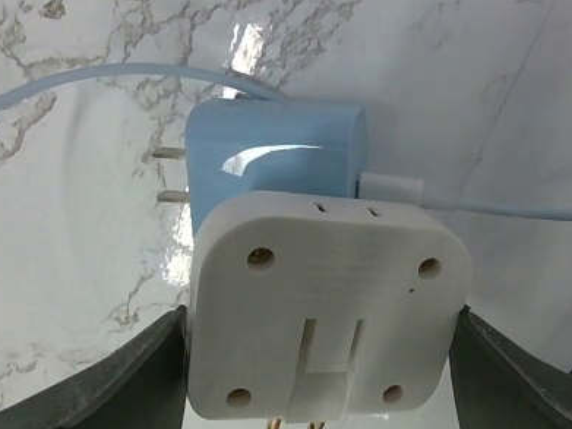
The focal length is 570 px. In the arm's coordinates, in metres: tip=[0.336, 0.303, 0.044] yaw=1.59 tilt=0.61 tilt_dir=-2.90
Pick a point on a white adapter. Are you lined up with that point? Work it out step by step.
White adapter: pixel (328, 303)
Spot straight below the gripper: (320, 325)
Offset right in the image ≈ 0.004 m
Offset up in the image ≈ 0.014 m
Image right, in the arm's axes = (cos(yaw), sin(yaw)) = (cos(1.59), sin(1.59)) = (-0.019, 1.000)
Image up, in the arm's axes = (-sin(yaw), cos(yaw)) = (-1.000, -0.019)
Move = offset right × image right + offset up × image up = 0.004 × (-0.019, 1.000) + 0.014 × (-1.000, -0.019) = (-0.014, 0.004) m
New position = tip + move = (0.336, 0.303) + (-0.014, 0.004) = (0.322, 0.307) m
Distance to move = √((-0.014)² + 0.004²) = 0.015 m
Lined up (within 0.02 m)? 0.015 < 0.02, so yes
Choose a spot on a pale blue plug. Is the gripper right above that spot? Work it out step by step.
Pale blue plug: pixel (280, 151)
Spot straight below the gripper: (320, 325)
Offset right in the image ≈ -0.009 m
Offset up in the image ≈ 0.046 m
Image right, in the arm's axes = (cos(yaw), sin(yaw)) = (cos(1.59), sin(1.59)) = (-0.019, 1.000)
Image up, in the arm's axes = (-sin(yaw), cos(yaw)) = (-1.000, -0.019)
Move = offset right × image right + offset up × image up = -0.009 × (-0.019, 1.000) + 0.046 × (-1.000, -0.019) = (-0.046, -0.010) m
New position = tip + move = (0.336, 0.303) + (-0.046, -0.010) = (0.290, 0.293) m
Distance to move = √((-0.046)² + (-0.010)²) = 0.047 m
Lined up (within 0.02 m)? 0.047 ≥ 0.02, so no
